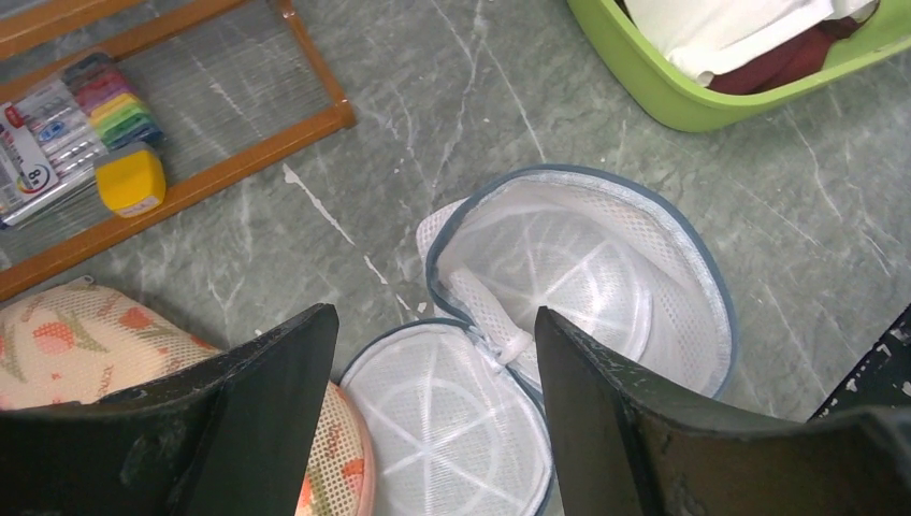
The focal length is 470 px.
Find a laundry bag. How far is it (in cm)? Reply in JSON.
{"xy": [567, 241], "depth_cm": 36.7}
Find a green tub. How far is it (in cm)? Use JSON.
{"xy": [694, 110], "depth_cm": 35.8}
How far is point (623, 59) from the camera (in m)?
0.387
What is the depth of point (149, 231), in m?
0.385
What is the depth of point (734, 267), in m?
0.375
